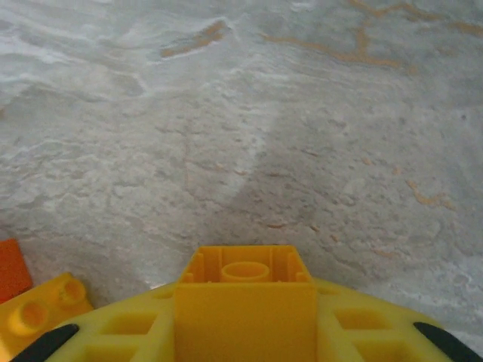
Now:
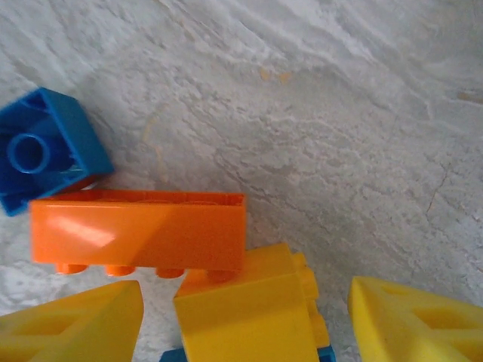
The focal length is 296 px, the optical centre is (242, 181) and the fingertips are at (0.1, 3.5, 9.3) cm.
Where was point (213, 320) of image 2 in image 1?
out of view
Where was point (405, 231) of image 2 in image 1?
[174, 216]
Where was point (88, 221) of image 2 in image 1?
out of view
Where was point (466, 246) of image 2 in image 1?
[244, 206]
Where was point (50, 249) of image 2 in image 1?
out of view
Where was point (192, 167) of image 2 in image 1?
out of view
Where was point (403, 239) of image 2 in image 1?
[176, 225]
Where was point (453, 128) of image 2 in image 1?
[172, 89]
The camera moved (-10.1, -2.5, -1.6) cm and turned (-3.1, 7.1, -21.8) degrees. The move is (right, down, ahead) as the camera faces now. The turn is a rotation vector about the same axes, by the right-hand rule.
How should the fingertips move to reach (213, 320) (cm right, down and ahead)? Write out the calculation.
In image 1: out of view, so can't triangulate
Depth ≈ 8.7 cm
Right of the camera = (x - centre x) · depth / focal length = (213 - 242) · 8.7 / 296 = -0.9 cm
Down from the camera = (y - centre y) · depth / focal length = (320 - 181) · 8.7 / 296 = 4.1 cm
Offset = (right, down, depth) - fingertips = (-0.9, 4.1, 8.7) - (0.1, 3.5, 9.3) = (-1.0, 0.6, -0.6) cm
Between the fingers? yes
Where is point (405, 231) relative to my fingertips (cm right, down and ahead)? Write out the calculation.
In image 1: (174, 216)
Lens distortion: small
Corrected for the turn = (174, 216) rotated by (3.1, -7.1, 21.8) degrees = (130, 165)
Shift in x = 130 - 405 = -275 px
Pixels from centre = 130 - 242 = -112 px
Depth = (focal length · move right - pixels from centre · move ahead) / shift = (296 · (-10.1) - (-112) · (-1.6)) / (-275) = (-2989.6 - 179.2) / (-275) = -3168.8 / (-275) = 11.5 cm
Right of the camera = (x - centre x) · depth / focal length = (405 - 242) · 11.5 / 296 = 6.3 cm
Down from the camera = (y - centre y) · depth / focal length = (231 - 181) · 11.5 / 296 = 1.9 cm
Offset = (right, down, depth) - fingertips = (6.3, 1.9, 11.5) - (0.1, 3.5, 9.3) = (6.2, -1.6, 2.2) cm
Between the fingers? no
